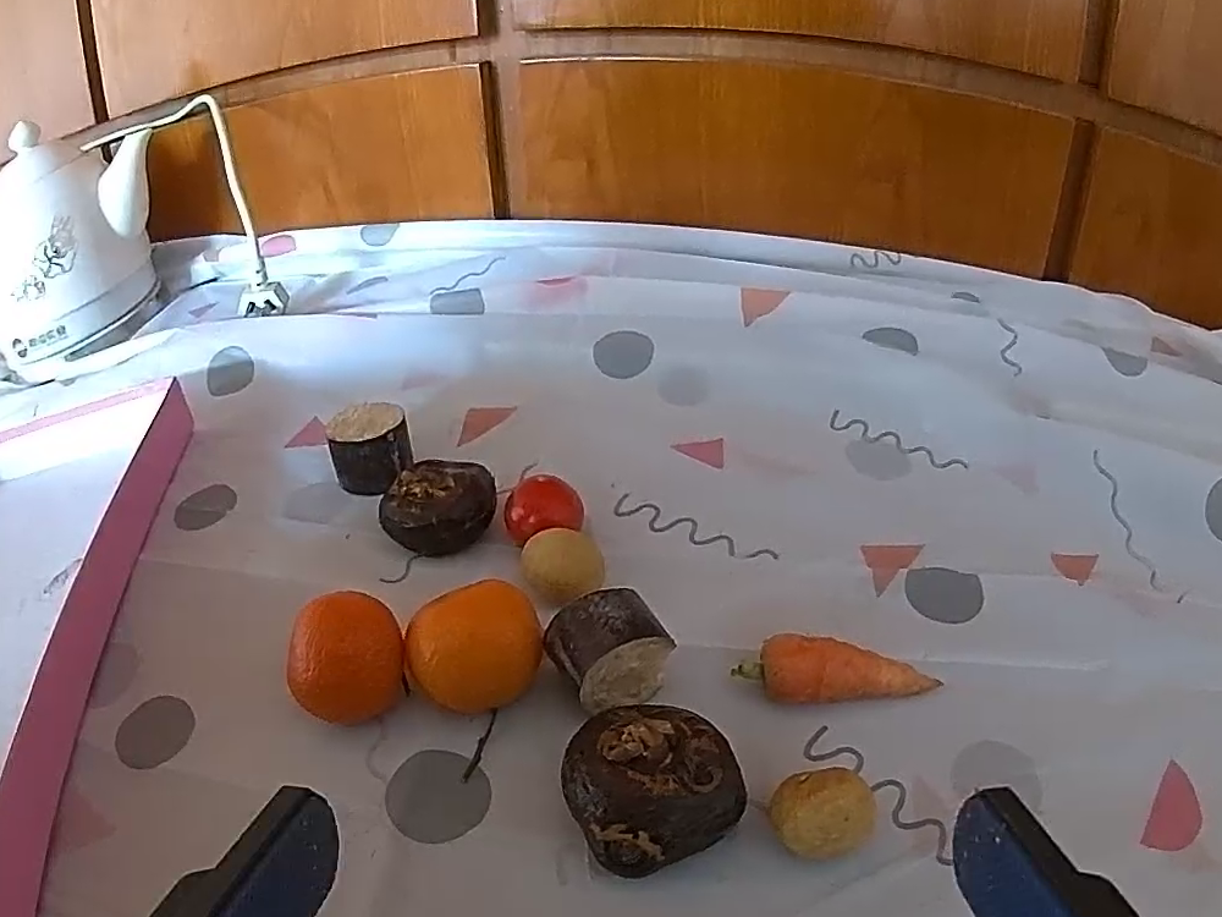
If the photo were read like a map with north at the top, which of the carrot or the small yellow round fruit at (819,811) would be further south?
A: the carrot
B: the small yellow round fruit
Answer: B
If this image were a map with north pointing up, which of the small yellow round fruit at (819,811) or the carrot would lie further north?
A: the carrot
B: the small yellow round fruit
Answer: A
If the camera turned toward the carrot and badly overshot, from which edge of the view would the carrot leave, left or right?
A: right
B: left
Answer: B
